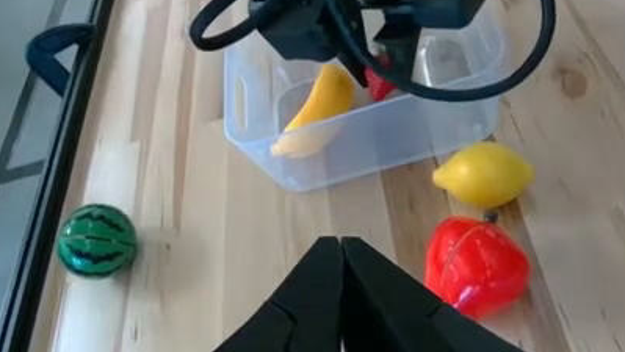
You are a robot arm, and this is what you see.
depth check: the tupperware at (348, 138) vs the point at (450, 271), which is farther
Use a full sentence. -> As for the tupperware at (348, 138) and the point at (450, 271), the farther away is the tupperware at (348, 138).
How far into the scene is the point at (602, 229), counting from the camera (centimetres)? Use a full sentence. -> The point at (602, 229) lies at roughly 31.8 cm from the camera.
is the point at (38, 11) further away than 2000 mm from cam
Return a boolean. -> true
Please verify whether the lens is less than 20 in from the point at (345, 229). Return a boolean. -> true
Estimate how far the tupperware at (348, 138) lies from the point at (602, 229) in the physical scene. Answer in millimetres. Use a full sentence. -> Taking depth into account, the point at (602, 229) and the tupperware at (348, 138) are 171 mm apart.
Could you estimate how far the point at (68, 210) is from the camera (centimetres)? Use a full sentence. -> Measured from the camera, the point at (68, 210) is 49.6 cm away.
